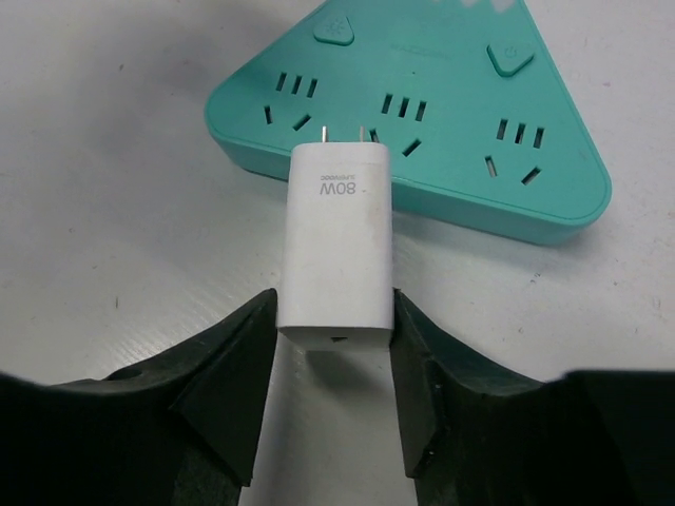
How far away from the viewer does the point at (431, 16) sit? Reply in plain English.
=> Roughly 15.6 cm from the viewpoint.
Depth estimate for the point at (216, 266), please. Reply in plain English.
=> I'd say 17.1 cm.
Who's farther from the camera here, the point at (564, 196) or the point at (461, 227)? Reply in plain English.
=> The farther one is the point at (461, 227).
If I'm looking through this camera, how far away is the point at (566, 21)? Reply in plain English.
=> Somewhere near 20.6 cm.
